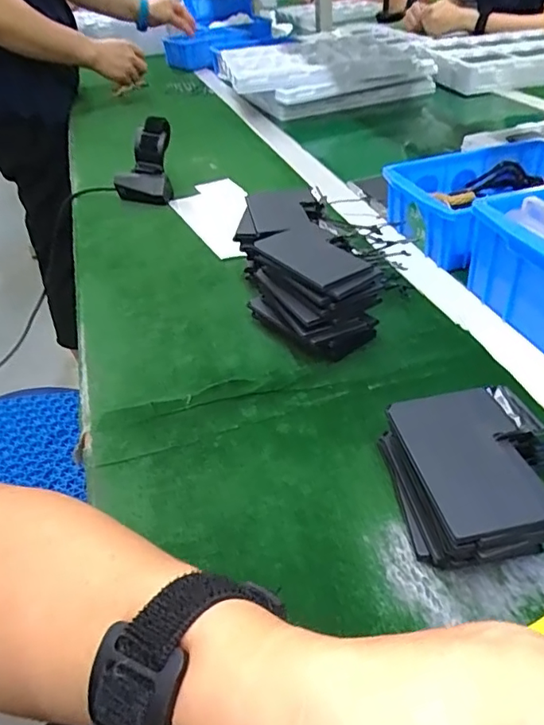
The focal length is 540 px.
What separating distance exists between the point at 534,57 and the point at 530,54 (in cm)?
2.4

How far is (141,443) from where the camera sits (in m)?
0.357

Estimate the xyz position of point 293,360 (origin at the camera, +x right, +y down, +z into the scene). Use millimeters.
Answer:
(17, -2, 413)

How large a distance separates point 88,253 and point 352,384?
1.198 ft

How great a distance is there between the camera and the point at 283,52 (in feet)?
3.577

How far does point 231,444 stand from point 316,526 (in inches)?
3.30

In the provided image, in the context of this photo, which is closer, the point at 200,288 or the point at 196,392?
the point at 196,392

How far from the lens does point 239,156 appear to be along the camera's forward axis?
0.794m

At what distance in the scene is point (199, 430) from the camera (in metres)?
0.363

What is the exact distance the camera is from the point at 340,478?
0.325 metres

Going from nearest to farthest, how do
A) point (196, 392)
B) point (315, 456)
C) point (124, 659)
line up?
point (124, 659)
point (315, 456)
point (196, 392)

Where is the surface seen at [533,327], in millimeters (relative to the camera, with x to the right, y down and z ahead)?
(198, -27, 407)

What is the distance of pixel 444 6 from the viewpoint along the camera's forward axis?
1378 mm

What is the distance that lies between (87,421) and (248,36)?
4.942ft

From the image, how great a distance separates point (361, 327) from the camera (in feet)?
1.278

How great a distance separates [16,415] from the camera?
2.951ft

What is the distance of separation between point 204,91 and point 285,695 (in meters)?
1.200

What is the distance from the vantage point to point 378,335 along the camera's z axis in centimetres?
43.5

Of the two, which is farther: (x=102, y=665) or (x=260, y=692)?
(x=102, y=665)

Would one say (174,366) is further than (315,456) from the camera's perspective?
Yes

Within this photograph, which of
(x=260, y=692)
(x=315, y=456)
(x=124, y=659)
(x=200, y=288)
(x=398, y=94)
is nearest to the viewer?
(x=260, y=692)

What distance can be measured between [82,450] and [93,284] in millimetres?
231

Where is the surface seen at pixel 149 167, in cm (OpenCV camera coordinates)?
(-15.2, -24.3, 66.8)
